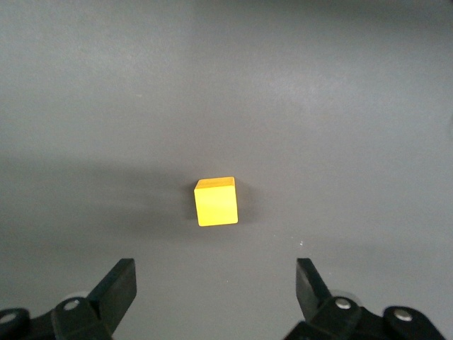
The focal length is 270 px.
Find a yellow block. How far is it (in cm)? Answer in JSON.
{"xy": [216, 203], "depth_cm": 33.8}
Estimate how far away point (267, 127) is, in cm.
37.0
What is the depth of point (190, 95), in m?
0.361
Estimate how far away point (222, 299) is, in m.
0.424
